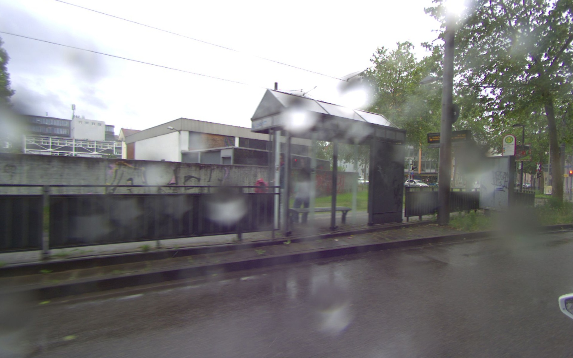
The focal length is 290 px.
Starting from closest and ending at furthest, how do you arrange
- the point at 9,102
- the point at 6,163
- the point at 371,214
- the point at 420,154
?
the point at 371,214, the point at 6,163, the point at 9,102, the point at 420,154

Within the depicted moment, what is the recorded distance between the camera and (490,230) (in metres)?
8.73

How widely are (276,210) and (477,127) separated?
59598 mm

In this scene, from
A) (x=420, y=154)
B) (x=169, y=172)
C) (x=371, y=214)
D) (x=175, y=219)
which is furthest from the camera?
(x=420, y=154)

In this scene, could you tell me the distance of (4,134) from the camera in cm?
1787

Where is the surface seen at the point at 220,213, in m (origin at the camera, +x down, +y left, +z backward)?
(0.57, 1.25, -5.40)

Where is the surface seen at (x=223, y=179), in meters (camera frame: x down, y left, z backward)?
(-0.09, 3.35, -14.99)

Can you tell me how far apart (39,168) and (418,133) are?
38.4 m

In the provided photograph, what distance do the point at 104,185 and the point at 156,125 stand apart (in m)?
12.8

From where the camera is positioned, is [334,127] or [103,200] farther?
[103,200]

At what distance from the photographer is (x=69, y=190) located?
1139cm

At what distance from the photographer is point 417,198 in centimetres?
917

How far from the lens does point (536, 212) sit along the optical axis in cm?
1235

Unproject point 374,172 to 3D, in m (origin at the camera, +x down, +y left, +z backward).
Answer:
(-0.23, -2.29, -7.82)

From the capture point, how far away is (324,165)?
2213 centimetres

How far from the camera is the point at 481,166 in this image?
36.3 ft

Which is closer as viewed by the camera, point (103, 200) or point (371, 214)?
point (371, 214)

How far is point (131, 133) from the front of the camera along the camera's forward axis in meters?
28.9

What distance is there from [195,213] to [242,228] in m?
0.97

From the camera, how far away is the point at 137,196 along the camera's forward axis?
12738mm

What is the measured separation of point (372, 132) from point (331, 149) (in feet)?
5.17

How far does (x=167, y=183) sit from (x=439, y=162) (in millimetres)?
11111

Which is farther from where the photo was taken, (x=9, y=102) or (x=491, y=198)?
(x=9, y=102)
